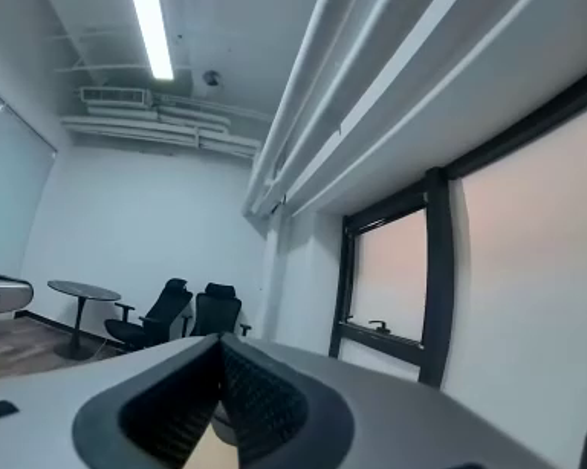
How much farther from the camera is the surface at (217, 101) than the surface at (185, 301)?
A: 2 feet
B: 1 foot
B
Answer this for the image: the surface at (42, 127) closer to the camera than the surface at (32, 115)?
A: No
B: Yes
A
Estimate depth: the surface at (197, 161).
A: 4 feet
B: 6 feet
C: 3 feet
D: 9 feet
D
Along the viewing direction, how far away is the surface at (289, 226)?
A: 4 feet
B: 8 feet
B
